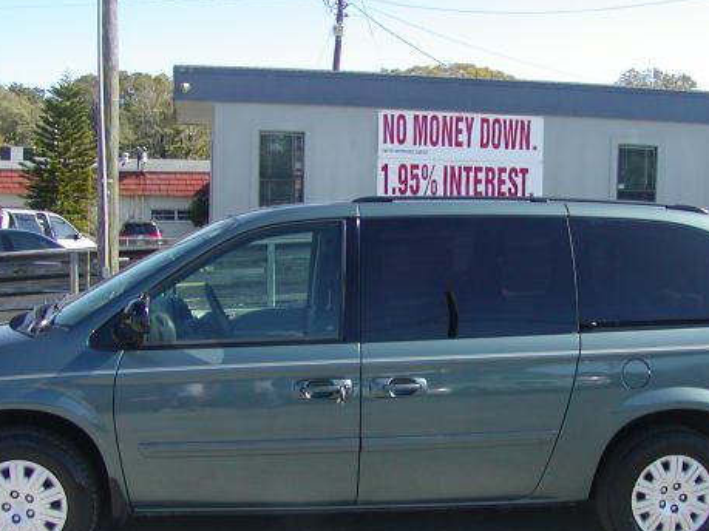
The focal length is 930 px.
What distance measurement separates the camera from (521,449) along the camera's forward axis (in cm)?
466

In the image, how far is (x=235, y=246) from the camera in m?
4.76

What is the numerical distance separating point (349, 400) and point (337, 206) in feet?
3.44

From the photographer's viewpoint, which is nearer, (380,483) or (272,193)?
(380,483)

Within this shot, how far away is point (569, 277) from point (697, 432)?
1070 mm

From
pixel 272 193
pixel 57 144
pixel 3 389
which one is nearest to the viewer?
pixel 3 389

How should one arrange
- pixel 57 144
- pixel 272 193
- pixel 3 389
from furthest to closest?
pixel 57 144 → pixel 272 193 → pixel 3 389

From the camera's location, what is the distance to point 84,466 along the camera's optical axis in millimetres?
4535

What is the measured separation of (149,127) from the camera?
261ft

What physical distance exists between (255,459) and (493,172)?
11835 mm

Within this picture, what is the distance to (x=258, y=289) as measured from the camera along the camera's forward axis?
15.6 feet

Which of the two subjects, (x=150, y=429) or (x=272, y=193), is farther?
(x=272, y=193)

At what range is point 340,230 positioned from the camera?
4.81m

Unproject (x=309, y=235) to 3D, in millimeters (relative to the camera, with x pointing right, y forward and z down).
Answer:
(-230, 4829, -155)

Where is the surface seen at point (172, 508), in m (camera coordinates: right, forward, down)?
(-0.90, 4.61, 1.21)

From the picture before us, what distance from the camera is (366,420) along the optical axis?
14.9 feet

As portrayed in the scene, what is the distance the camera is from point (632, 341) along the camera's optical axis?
4741 mm

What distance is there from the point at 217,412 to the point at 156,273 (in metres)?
0.78

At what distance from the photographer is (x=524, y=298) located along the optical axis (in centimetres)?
477

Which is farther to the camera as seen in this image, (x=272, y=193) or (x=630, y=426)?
(x=272, y=193)

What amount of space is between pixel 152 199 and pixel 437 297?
43111 mm

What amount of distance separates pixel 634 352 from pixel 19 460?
10.1 ft

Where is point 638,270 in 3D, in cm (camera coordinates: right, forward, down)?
(151, 492, 3)
